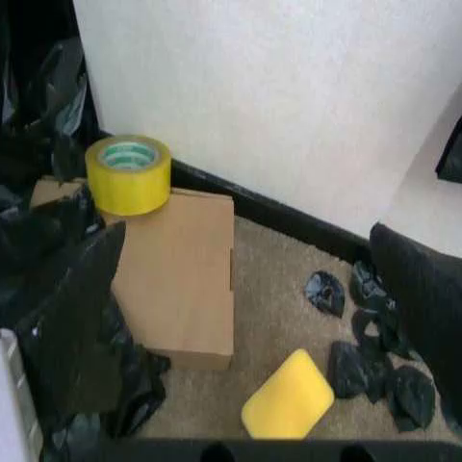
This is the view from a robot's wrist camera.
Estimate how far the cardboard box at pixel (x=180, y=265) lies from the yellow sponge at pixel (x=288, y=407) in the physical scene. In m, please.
Straight line: 0.199 metres.
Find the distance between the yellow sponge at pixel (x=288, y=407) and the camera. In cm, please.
It's about 40.2 centimetres away.
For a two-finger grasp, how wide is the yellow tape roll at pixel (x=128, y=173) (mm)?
Best guess: 114 millimetres.
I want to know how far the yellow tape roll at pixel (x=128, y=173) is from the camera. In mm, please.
That's 410 millimetres.
